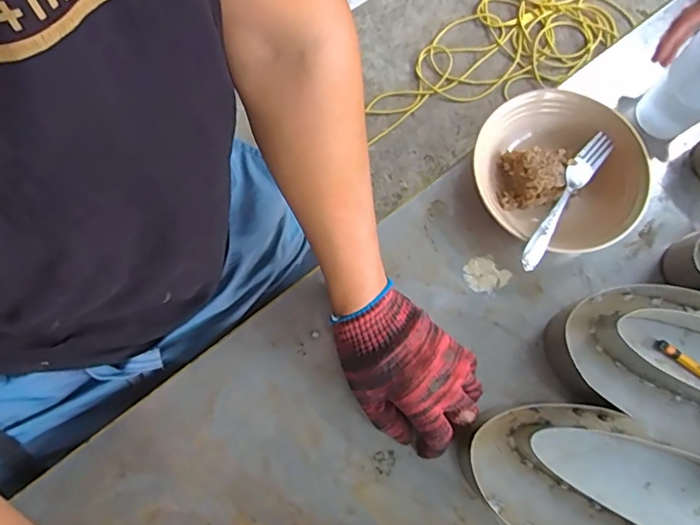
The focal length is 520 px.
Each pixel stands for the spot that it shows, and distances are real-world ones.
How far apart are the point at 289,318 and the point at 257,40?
279 millimetres

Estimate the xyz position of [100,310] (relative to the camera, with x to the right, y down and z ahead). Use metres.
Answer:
(-0.192, 0.037, 0.401)

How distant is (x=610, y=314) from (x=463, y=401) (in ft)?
0.606

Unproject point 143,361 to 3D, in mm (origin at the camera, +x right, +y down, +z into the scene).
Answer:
(-197, 94, 498)

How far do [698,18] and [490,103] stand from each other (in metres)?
0.964

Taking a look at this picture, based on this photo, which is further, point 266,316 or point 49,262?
point 266,316

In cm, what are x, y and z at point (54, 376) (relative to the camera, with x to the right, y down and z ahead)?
(-26.8, 10.3, 47.3)

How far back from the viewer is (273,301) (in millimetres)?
522

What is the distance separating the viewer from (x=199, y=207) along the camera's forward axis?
0.363 meters

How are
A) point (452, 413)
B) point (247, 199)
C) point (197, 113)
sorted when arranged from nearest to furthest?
point (197, 113) → point (452, 413) → point (247, 199)

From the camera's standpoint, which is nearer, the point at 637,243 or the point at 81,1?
the point at 81,1

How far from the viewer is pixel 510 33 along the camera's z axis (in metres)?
1.467

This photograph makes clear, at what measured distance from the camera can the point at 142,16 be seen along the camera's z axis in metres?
0.241

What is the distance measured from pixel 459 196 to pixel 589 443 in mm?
265

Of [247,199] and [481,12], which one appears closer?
[247,199]

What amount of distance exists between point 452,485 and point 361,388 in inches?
4.96

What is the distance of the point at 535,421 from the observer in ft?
1.622

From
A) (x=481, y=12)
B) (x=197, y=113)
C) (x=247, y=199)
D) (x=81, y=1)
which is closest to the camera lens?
(x=81, y=1)

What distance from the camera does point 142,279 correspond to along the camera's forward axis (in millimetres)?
390

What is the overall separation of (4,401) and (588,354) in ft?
1.781

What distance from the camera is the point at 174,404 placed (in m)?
0.499

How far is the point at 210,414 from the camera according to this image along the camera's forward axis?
498 millimetres

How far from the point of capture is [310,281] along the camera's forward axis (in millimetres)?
524
